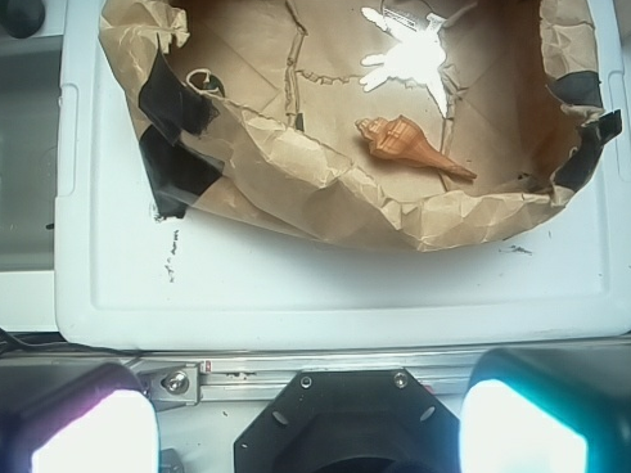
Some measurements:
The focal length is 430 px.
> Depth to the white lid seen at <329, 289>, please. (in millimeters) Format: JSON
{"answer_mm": 287}
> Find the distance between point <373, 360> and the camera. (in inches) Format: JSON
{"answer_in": 11.2}
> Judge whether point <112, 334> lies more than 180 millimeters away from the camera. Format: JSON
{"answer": true}
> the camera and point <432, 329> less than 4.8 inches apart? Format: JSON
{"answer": false}
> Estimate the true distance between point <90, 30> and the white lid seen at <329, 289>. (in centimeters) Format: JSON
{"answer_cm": 26.0}
